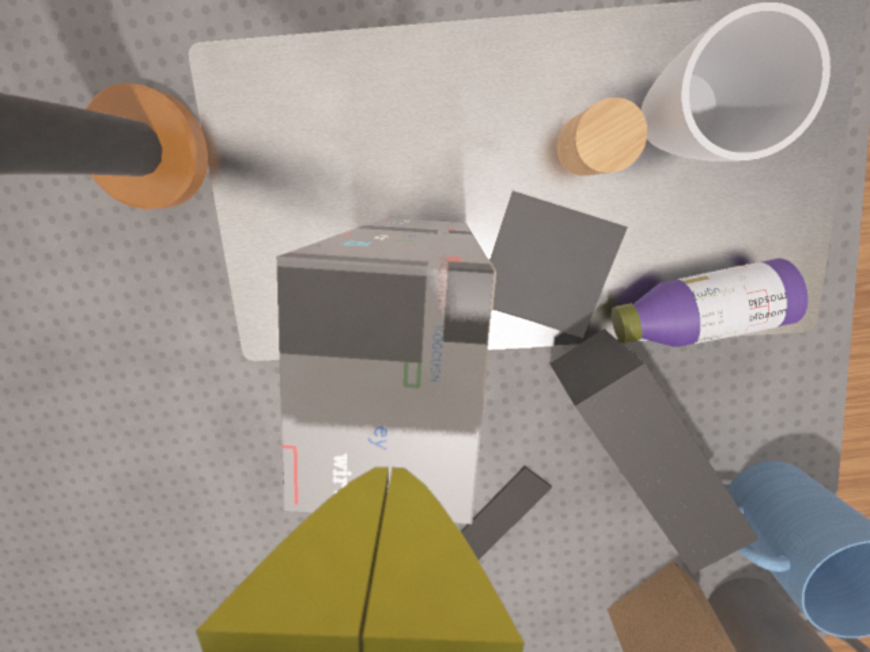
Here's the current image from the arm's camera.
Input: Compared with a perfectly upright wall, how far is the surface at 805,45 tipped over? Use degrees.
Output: 1
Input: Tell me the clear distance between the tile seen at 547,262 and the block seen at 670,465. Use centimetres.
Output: 0.4
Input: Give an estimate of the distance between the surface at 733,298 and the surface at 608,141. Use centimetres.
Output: 14.8
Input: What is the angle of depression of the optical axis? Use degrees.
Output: 74
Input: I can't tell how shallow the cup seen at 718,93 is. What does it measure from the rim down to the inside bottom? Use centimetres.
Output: 8.8
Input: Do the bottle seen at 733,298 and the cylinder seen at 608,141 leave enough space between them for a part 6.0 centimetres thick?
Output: yep
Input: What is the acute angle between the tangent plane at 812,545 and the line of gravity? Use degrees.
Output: 2
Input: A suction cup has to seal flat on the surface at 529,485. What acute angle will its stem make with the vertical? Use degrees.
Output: 0
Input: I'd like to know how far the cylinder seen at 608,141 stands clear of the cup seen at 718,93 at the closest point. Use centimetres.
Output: 0.8
